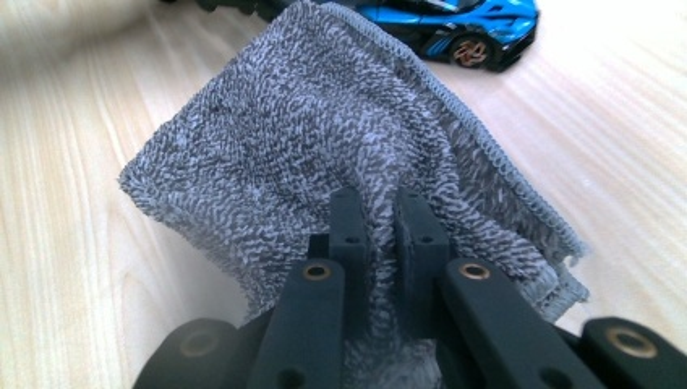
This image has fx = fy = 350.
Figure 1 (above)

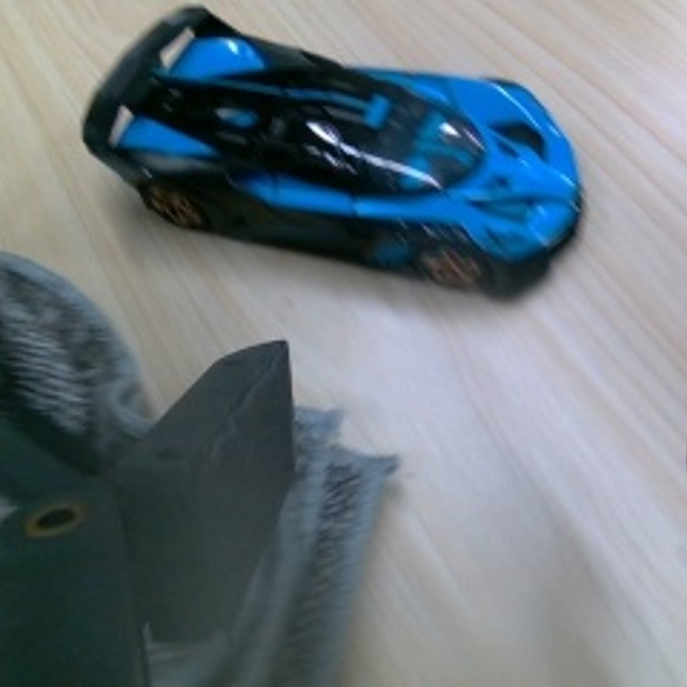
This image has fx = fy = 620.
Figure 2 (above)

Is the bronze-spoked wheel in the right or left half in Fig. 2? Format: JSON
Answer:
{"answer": "left"}
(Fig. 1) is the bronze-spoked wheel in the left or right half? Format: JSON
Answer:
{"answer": "right"}
